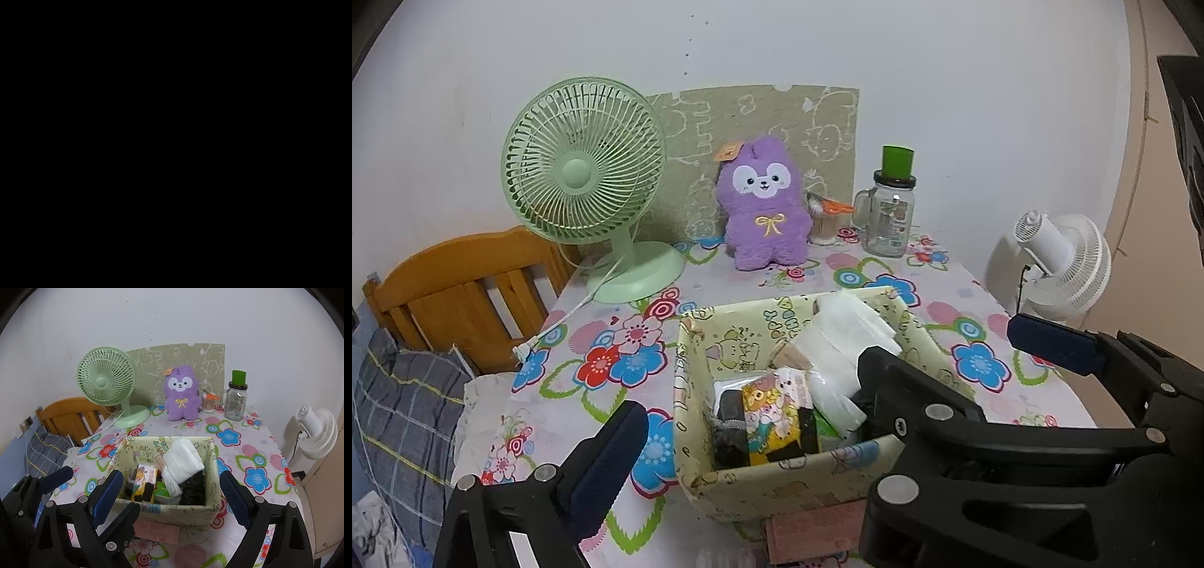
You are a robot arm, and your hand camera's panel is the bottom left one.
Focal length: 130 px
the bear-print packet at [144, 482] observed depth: 213 millimetres.
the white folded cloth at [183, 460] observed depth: 238 millimetres.
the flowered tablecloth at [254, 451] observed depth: 336 millimetres.
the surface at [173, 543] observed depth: 184 millimetres.
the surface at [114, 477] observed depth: 97 millimetres.
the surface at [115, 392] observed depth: 389 millimetres.
